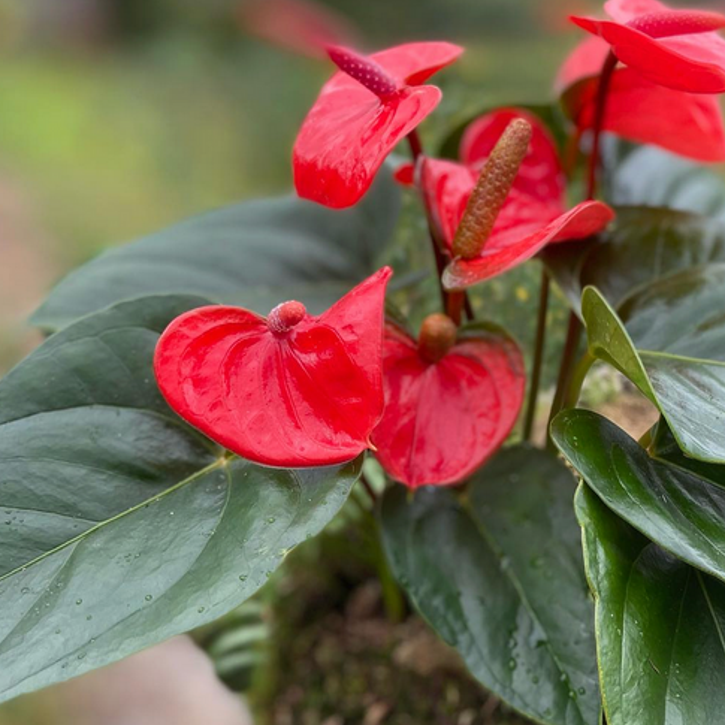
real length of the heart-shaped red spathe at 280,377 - 69 millimetres.
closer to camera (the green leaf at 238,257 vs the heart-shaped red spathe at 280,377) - The heart-shaped red spathe.
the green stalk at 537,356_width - 5 millimetres.
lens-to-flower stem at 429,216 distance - 492 millimetres.
